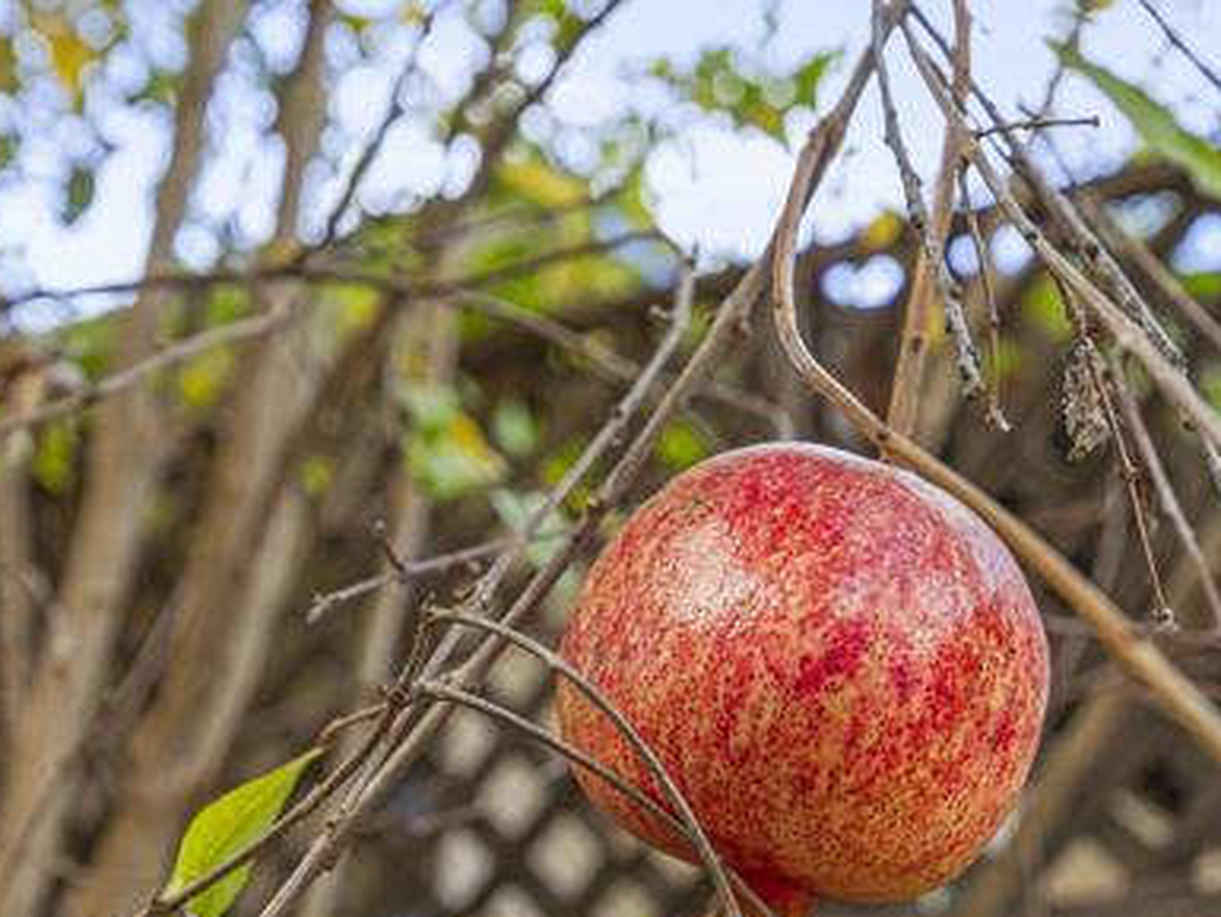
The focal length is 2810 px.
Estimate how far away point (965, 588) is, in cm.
46.2
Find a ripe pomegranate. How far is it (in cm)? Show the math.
Position in the image: (813, 671)
Opposite edges: (610, 544), (1010, 804)
Apparent size = √((1010 - 610)² + (804 - 544)²) = 477 px
Physical size ≈ 7.8 cm
Distance = focal length × physical size / apparent size = 2810 × 7.8 / 477 = 45.9 cm
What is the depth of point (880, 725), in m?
0.452
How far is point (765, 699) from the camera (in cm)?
45.1
